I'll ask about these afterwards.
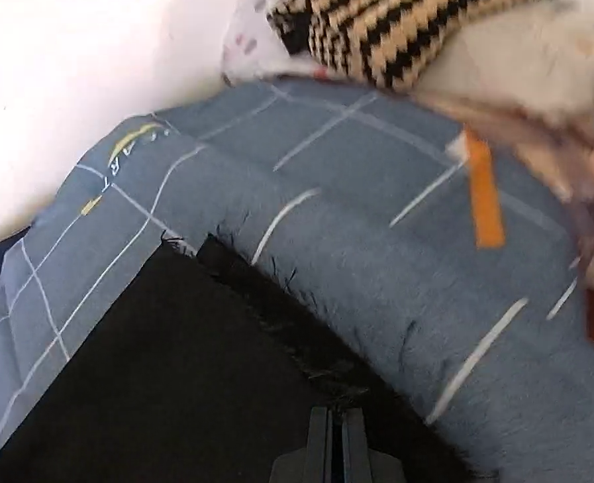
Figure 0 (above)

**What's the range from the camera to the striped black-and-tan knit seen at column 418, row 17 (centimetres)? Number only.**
33.9

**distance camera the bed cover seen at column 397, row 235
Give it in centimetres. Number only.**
19.3

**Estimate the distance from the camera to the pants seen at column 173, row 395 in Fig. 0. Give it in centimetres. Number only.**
17.8

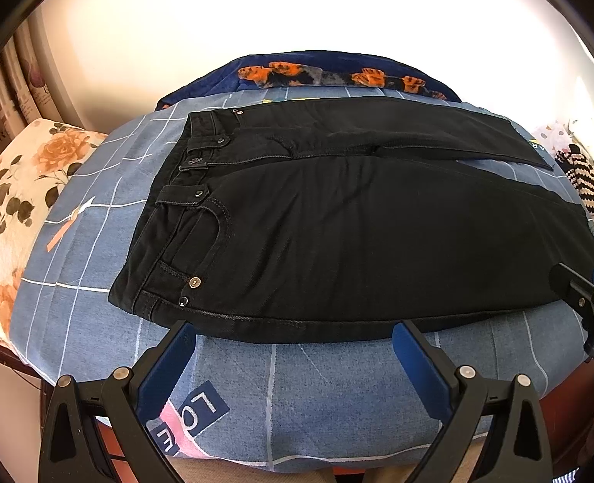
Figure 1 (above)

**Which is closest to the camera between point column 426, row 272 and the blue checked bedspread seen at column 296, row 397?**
blue checked bedspread seen at column 296, row 397

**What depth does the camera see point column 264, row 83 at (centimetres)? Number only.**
42.2

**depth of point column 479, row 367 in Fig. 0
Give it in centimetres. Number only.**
13.7

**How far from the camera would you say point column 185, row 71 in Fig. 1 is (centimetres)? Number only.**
53.1

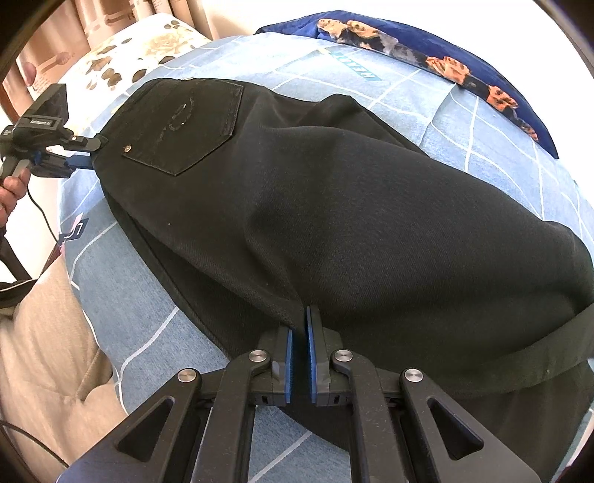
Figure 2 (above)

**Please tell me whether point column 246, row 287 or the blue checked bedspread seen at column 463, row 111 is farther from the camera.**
blue checked bedspread seen at column 463, row 111

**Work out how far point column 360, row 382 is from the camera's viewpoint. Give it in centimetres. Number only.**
6.1

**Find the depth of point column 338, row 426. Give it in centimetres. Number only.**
9.5

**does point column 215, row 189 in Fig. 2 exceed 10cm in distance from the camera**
Yes

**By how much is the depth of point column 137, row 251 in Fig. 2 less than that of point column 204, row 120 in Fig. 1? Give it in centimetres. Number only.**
16.6

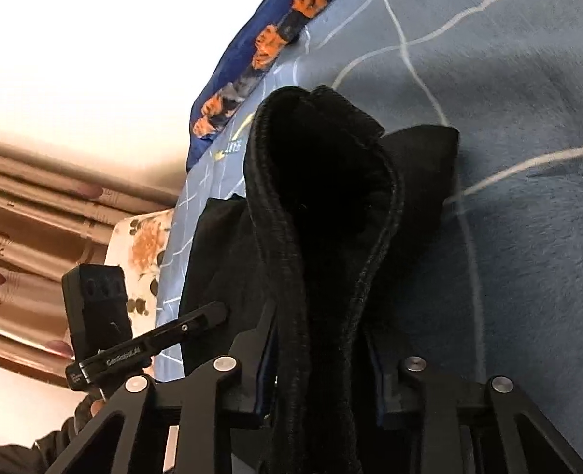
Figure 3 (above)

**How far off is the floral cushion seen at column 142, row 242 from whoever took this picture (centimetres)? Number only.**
92.8

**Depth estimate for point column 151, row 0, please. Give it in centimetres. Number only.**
43.2

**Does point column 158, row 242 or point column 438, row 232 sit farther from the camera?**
point column 158, row 242

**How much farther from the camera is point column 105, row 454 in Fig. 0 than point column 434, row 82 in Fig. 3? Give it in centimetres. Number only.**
3.4

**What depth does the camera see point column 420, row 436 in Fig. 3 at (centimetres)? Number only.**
5.2

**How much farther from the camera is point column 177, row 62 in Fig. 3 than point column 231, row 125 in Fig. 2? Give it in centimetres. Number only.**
42.8

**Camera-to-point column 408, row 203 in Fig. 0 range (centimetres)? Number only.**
28.6

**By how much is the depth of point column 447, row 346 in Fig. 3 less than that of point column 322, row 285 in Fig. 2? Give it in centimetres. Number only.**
2.3

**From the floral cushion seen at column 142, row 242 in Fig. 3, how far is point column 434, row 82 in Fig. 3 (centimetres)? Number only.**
99.3

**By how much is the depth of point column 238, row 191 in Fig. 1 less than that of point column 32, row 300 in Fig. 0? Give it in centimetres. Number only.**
12.1

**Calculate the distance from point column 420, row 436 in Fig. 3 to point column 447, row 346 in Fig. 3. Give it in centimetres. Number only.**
5.9

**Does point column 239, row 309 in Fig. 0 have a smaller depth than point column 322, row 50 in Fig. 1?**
Yes

